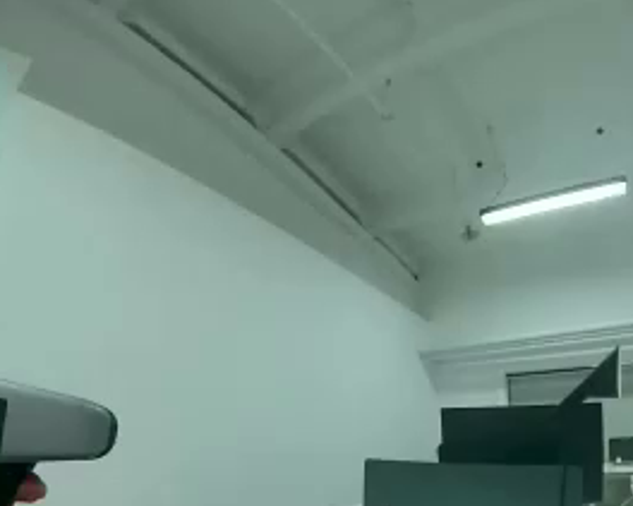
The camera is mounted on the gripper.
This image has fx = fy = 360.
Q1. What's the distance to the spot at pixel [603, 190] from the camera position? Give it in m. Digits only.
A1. 2.38

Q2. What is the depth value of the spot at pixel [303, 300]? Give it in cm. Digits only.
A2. 269

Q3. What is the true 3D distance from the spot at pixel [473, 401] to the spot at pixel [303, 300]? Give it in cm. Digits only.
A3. 274

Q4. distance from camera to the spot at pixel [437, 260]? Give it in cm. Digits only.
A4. 470

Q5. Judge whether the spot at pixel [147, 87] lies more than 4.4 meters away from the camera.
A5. no

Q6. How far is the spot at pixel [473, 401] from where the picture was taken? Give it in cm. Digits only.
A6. 389

